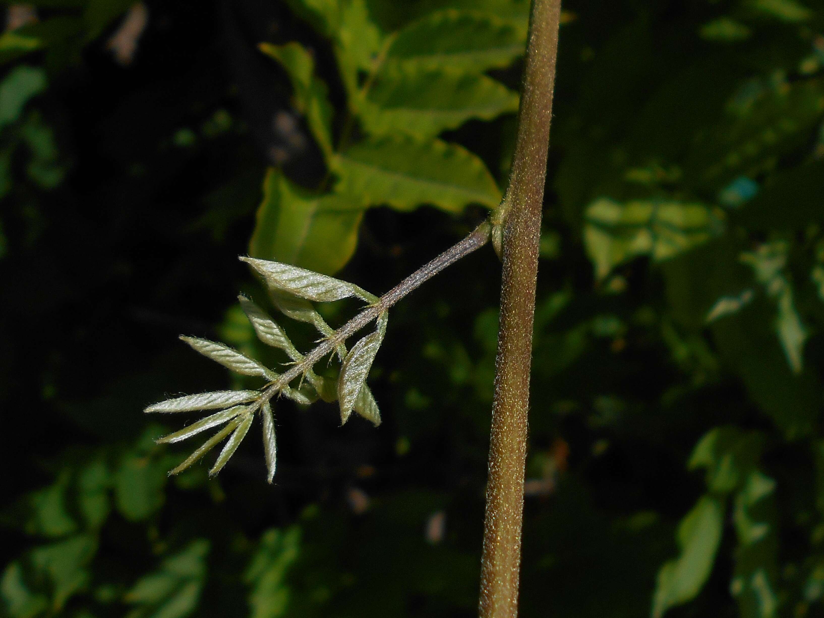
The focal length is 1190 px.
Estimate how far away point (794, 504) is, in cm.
39.1
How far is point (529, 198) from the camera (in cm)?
21.9
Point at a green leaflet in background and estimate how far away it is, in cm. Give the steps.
Pixel: (416, 174)
Endpoints: (334, 164), (497, 187)
Apparent size = √((497 - 334)² + (187 - 164)²) = 165 px
Real size ≈ 4.2 cm
Depth = focal length · real size / apparent size = 1190 · 4.2 / 165 = 30.3 cm
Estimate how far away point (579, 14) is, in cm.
36.4
